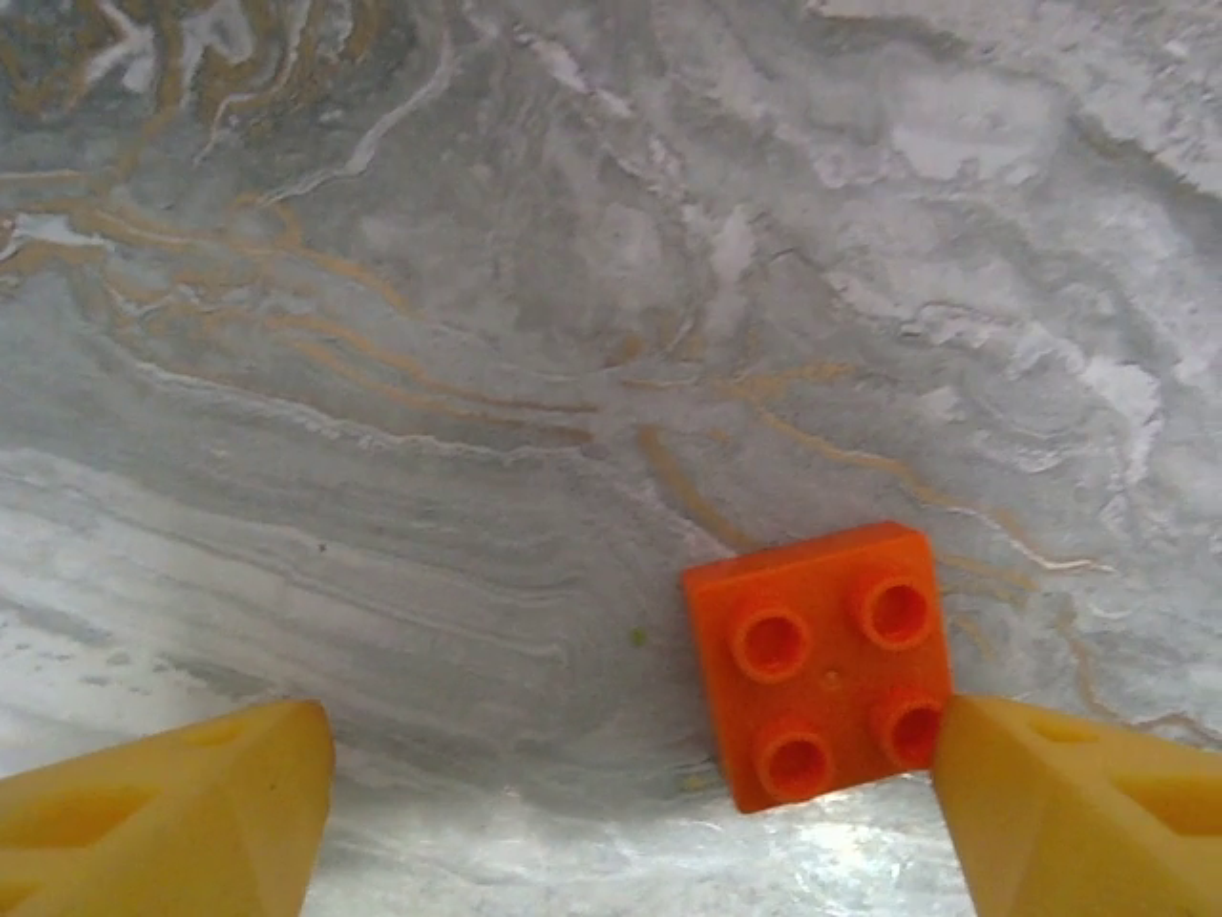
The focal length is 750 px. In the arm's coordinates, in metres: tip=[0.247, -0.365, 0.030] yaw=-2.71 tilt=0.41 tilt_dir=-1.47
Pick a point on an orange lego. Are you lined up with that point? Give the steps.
Orange lego: at (821, 640)
Going straight down, the gripper lands at: (620, 709)
Error right in the image: about 0.024 m
Error up in the image: about 0.012 m
Image right, in the arm's axes = (cos(yaw), sin(yaw)) = (cos(-2.71), sin(-2.71)) = (-0.908, -0.418)
Image up, in the arm's axes = (-sin(yaw), cos(yaw)) = (0.418, -0.908)
Move = error right * image right + error up * image up = 0.024 * (-0.908, -0.418) + 0.012 * (0.418, -0.908) = (-0.017, -0.021) m
Target = tip + move = (0.247, -0.365) + (-0.017, -0.021) = (0.230, -0.386) m
Length of the move = sqrt((-0.017)^2 + (-0.021)^2) = 0.027 m
Lined up (within 0.02 m)? 0.027 >= 0.02, so no
